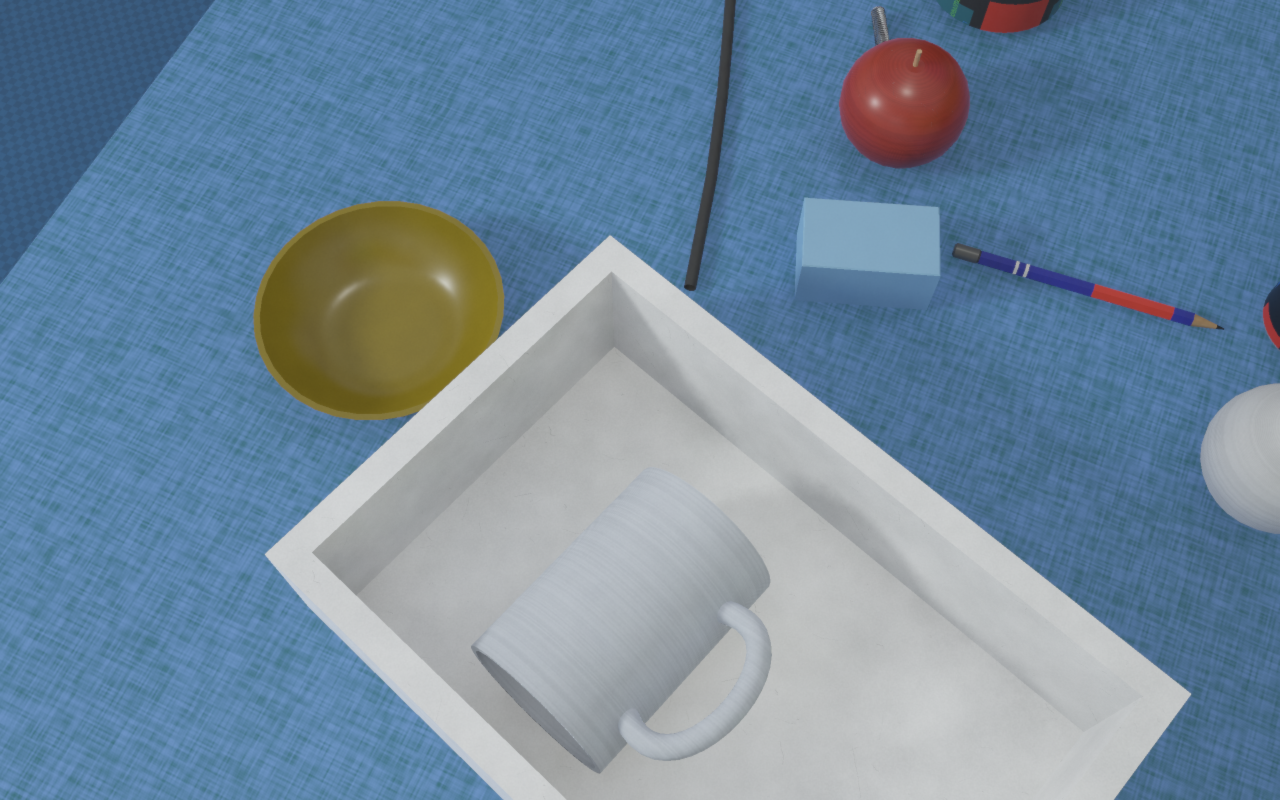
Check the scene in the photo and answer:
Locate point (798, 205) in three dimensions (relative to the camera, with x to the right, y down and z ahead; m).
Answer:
(0.082, -0.100, 0.671)

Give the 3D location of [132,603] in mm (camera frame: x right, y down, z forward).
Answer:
(-227, 91, 583)

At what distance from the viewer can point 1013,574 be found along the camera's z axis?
51.1 cm

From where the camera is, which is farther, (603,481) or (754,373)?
(603,481)

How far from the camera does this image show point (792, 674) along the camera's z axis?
566 millimetres

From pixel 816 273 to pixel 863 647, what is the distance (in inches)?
6.97

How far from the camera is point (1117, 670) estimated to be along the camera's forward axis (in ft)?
1.624

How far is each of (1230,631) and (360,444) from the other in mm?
404

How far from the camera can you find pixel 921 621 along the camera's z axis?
576 mm

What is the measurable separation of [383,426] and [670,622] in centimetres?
18.9

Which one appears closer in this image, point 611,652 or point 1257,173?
point 611,652

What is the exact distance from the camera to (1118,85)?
2.309 feet

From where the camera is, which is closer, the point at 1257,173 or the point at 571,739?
the point at 571,739

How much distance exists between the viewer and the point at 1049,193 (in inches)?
26.56

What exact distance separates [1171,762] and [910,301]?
23.9 cm

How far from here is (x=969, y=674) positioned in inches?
22.30

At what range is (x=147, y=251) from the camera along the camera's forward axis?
660mm

